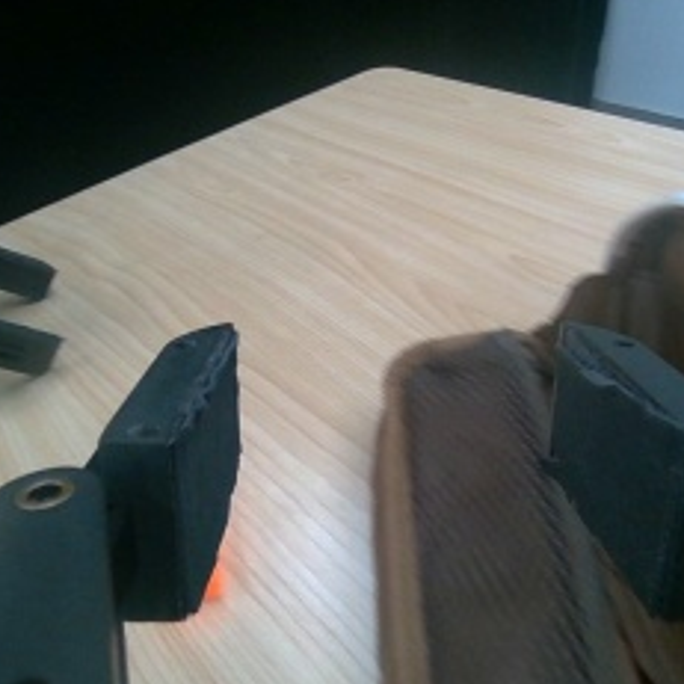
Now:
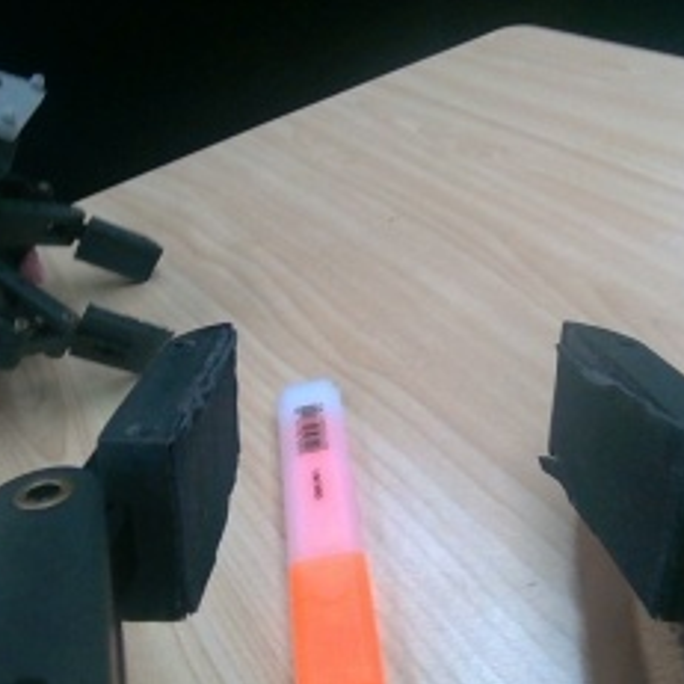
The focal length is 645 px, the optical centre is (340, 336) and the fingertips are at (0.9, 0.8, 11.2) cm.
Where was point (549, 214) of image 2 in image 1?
[388, 226]
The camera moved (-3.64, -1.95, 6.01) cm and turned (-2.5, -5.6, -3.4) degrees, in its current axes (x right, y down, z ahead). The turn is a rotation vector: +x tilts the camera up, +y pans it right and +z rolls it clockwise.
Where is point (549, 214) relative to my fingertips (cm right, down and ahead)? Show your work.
Match in image 1: (388, 226)
Lens distortion: small
With the camera's turn undone = (388, 226) rotated by (2.5, 5.6, 3.4) degrees = (460, 200)
Parallax in x = 460 − 549 = -89 px
Pixels from centre = 460 − 340 = 120 px
Depth = (focal length × move right − pixels from centre × move ahead) ÷ parallax = (645 × (-3.64) − 120 × 6.01) ÷ (-89) = (-2347.8 − 721.2) ÷ (-89) = -3069 ÷ (-89) = 34.5 cm
Right of the camera = (x − centre x) × depth ÷ focal length = (549 − 340) × 34.5 ÷ 645 = 11.2 cm
Down from the camera = (y − centre y) × depth ÷ focal length = (214 − 336) × 34.5 ÷ 645 = -6.5 cm
From the fingertips = (right, down, depth) − fingertips = (11.2, -6.5, 34.5) − (0.9, 0.8, 11.2) = (10.3, -7.3, 23.3) cm
Between the fingers? no
